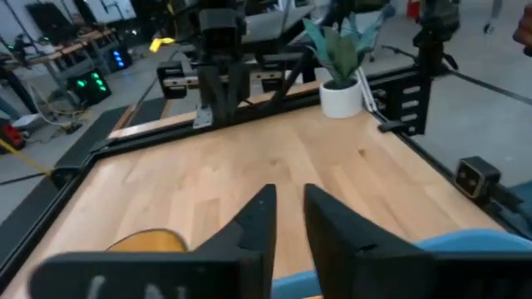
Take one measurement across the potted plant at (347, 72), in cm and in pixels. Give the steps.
Physical span ≈ 21.0 cm
Edge pixels: (341, 24), (354, 115)
Span in pixels = √((354 − 341)² + (115 − 24)²) = 92 px
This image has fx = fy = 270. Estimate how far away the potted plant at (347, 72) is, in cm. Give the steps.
Depth = focal length × physical span / span in pixels = 270 × 21.0 / 92 = 61.6 cm
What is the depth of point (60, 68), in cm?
365.6
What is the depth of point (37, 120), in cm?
356.0
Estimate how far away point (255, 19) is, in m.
1.378
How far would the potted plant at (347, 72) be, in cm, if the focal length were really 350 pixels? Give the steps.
Depth = focal length × physical span / span in pixels = 350 × 21.0 / 92 = 79.9 cm
